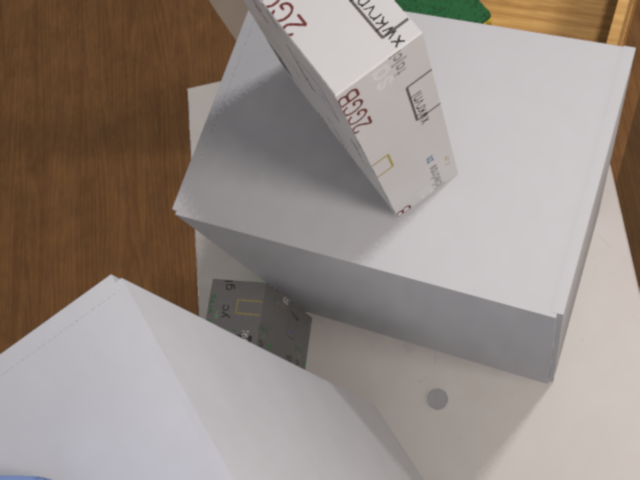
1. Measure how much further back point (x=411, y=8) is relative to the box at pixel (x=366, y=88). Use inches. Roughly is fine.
11in
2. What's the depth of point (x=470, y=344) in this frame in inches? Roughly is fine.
32in
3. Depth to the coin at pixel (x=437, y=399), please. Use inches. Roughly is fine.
37in
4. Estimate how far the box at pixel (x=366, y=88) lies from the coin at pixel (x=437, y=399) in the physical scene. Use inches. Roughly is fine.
23in
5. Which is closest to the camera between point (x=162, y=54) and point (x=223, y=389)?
point (x=223, y=389)
